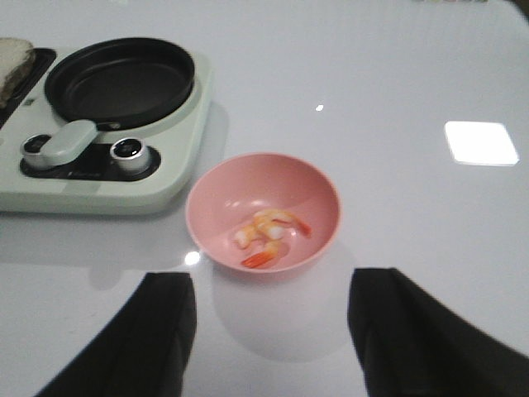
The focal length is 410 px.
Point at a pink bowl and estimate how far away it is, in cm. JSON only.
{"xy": [249, 184], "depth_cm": 39.2}
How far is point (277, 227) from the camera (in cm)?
37.8
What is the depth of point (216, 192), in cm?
37.6
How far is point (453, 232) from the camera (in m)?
0.392
